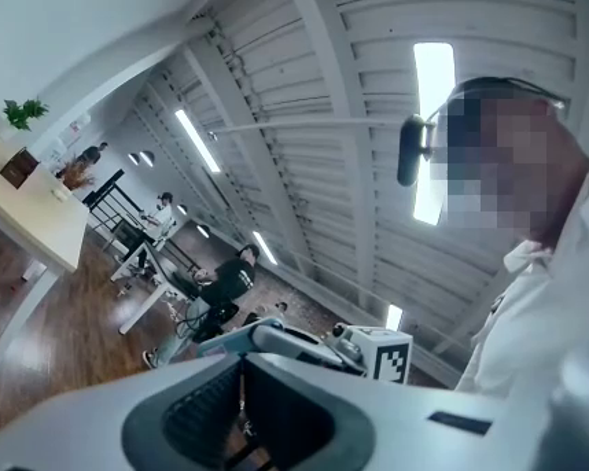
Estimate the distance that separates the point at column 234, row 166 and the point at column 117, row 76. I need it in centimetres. 284.1 centimetres.
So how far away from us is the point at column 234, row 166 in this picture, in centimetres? 401.1 centimetres.
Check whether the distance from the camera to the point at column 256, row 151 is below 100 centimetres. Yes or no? No.
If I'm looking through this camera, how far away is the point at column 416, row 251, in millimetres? 2566 millimetres.
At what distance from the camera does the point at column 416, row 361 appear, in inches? 125.9 inches.
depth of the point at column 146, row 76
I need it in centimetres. 242.9 centimetres.
